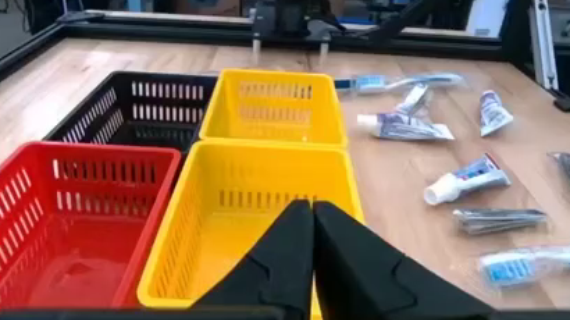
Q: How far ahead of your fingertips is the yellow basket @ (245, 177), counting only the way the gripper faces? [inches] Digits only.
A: 8.5
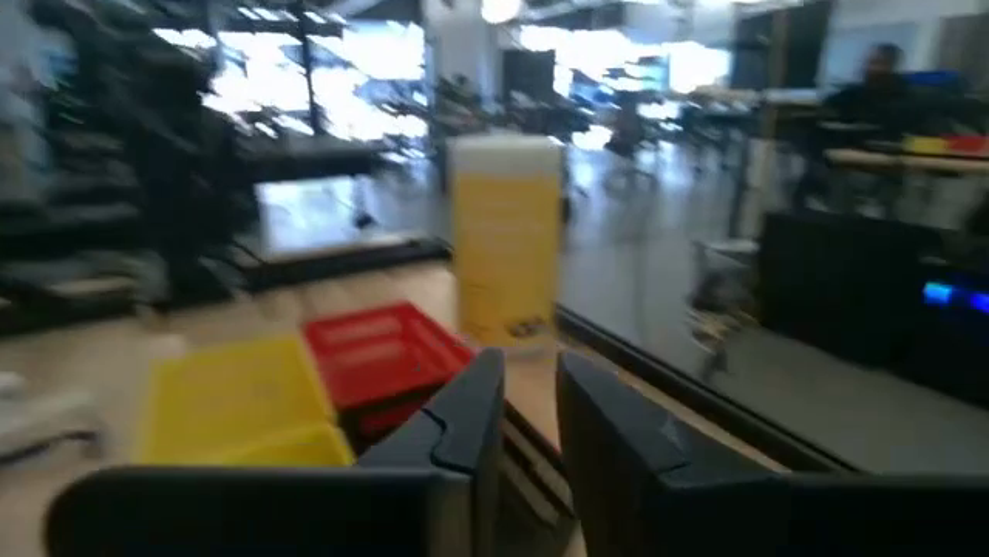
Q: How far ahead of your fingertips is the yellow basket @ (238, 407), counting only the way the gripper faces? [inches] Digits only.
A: 10.6
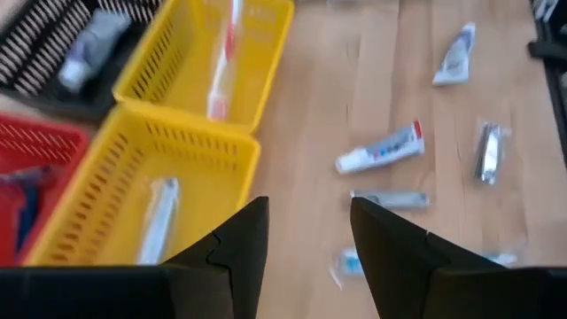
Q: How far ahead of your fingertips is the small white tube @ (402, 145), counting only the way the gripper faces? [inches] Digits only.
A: 6.6
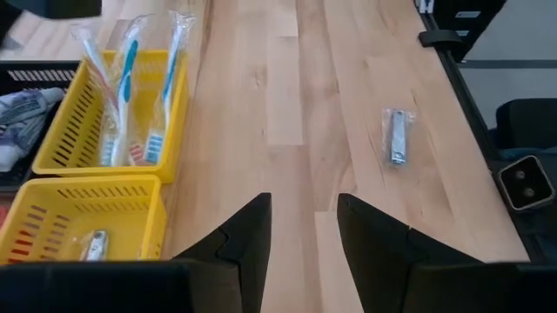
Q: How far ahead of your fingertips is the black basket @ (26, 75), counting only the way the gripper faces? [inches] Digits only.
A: 9.1
